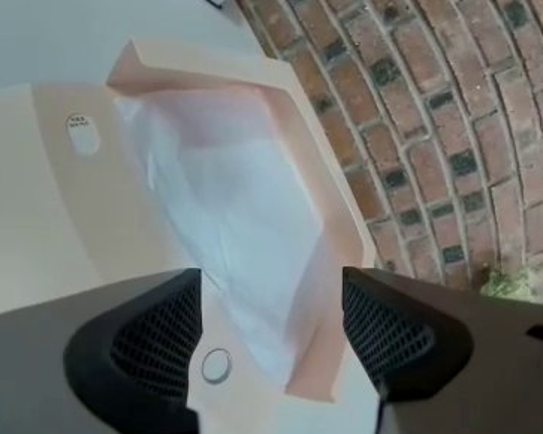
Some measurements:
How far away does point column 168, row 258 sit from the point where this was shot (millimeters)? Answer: 178 mm
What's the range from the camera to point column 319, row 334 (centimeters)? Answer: 25 cm
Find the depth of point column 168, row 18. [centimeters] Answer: 21 cm
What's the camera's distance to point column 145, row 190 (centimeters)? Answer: 17 cm
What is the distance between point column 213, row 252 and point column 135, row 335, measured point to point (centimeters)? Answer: 15 cm
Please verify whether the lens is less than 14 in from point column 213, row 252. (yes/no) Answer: yes
